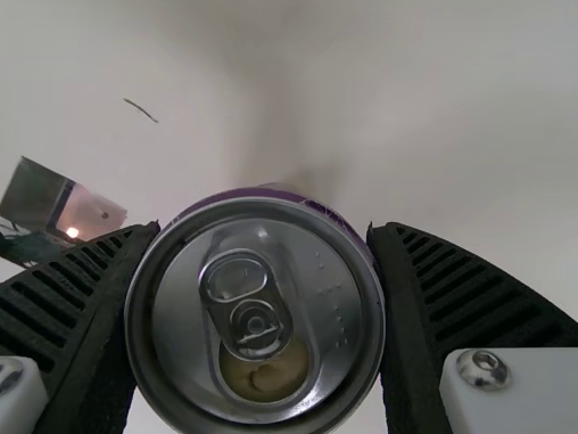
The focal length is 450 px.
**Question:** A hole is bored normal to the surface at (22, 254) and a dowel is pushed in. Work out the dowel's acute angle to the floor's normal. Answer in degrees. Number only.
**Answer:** 0

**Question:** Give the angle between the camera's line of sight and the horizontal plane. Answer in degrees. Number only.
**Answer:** 86

